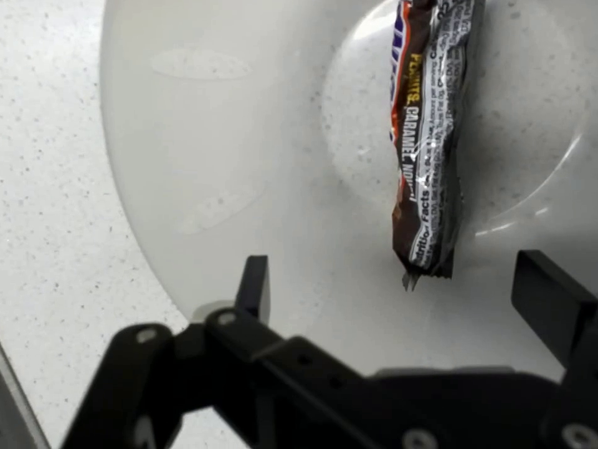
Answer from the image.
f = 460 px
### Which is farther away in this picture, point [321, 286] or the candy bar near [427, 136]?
It would be point [321, 286].

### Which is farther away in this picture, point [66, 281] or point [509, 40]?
It would be point [66, 281].

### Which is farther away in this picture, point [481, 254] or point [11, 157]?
It would be point [11, 157].

